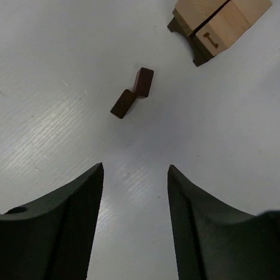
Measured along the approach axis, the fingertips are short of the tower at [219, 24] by 13 centimeters.
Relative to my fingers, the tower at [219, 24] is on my right.
